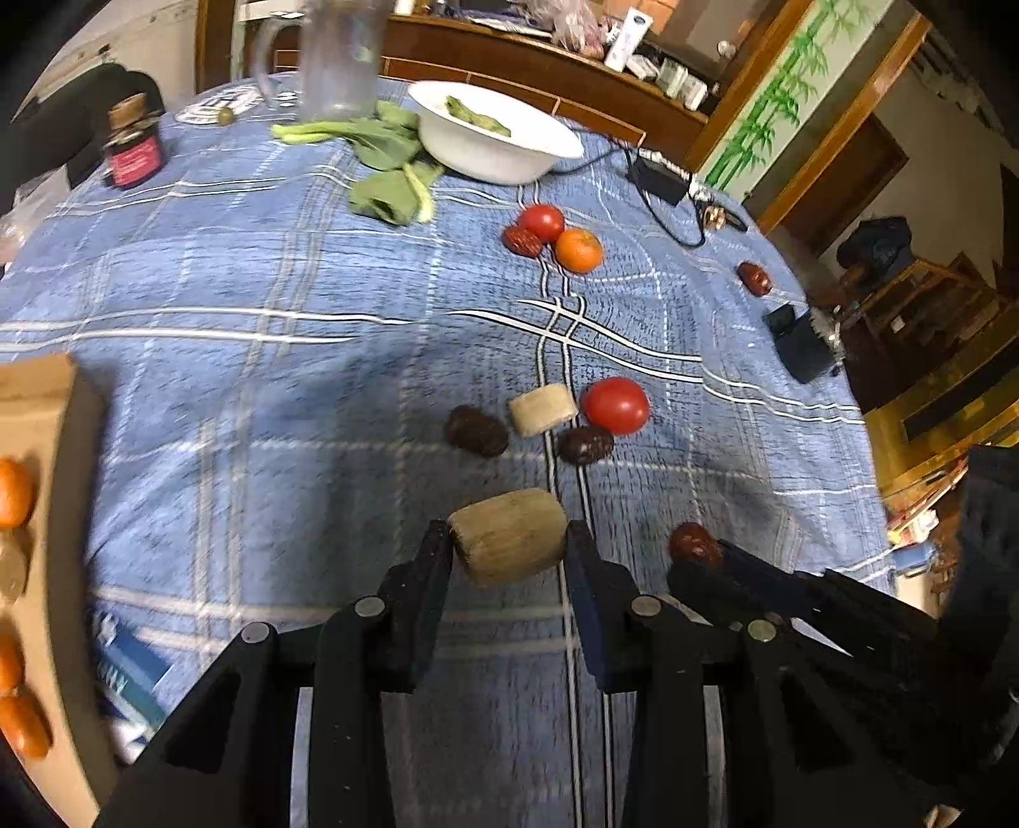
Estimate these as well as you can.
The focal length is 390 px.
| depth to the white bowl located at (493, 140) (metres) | 0.22 |
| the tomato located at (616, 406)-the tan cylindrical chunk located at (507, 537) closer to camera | tan cylindrical chunk |
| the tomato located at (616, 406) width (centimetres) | 3 |
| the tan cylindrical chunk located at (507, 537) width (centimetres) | 3 |
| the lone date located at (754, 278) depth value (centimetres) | 33 |
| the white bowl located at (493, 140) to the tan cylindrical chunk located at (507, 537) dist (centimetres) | 25 |
